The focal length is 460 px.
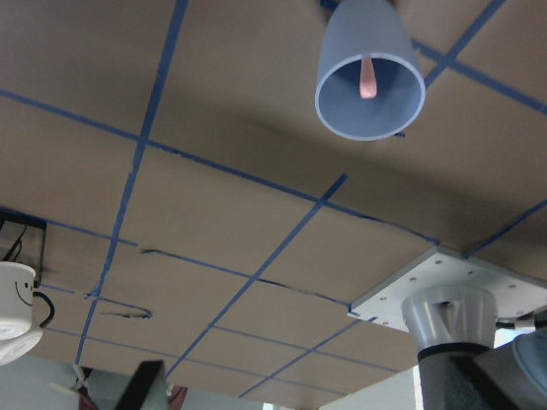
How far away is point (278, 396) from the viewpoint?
1.335 metres

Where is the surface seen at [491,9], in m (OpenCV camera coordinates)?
(0.179, -0.161, 0.377)

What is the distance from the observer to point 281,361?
43.03 inches

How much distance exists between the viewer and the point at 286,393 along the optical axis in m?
1.304

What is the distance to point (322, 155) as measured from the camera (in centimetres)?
52.9

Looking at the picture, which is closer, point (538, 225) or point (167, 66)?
point (167, 66)

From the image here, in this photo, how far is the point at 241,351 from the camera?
106.1cm

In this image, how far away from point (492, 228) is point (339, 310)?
1.102 feet

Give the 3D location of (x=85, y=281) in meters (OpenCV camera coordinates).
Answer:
(-0.341, 0.139, 0.829)

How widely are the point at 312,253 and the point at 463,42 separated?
385 mm

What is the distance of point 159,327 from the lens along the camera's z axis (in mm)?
983

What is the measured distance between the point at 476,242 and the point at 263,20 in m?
0.443

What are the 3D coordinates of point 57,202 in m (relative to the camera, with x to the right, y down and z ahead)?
(-0.302, -0.003, 0.639)

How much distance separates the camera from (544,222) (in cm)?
59.9

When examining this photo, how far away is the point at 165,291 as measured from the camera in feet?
2.759

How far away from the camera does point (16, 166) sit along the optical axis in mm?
581

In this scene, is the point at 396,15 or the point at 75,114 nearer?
the point at 396,15

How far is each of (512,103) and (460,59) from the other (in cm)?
8.2

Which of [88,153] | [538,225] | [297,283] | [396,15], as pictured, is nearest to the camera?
[396,15]

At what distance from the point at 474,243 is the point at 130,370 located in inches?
37.79

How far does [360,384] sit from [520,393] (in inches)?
27.43

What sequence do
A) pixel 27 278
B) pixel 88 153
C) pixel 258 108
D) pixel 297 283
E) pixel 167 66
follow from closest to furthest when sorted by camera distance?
pixel 167 66 → pixel 258 108 → pixel 88 153 → pixel 27 278 → pixel 297 283

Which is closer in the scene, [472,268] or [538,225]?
[538,225]
